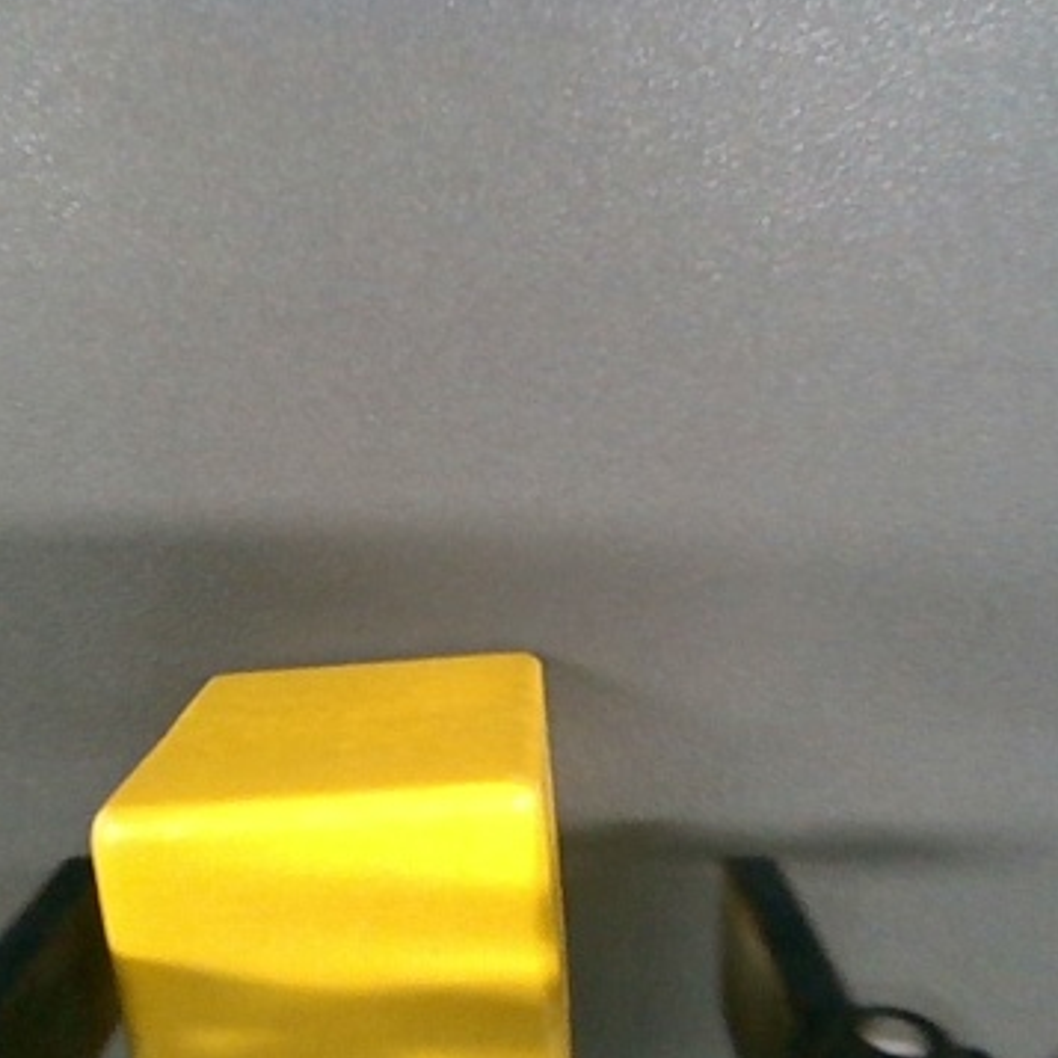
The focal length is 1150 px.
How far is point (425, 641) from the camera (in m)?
0.171
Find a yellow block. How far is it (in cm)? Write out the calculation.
Location: (330, 852)
Opposite edges: (110, 947), (562, 913)
Apparent size = √((562 - 110)² + (947 - 913)²) = 453 px
Physical size ≈ 4.8 cm
Depth = focal length · physical size / apparent size = 1150 · 4.8 / 453 = 12.2 cm
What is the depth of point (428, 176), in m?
0.162
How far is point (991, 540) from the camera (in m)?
0.167
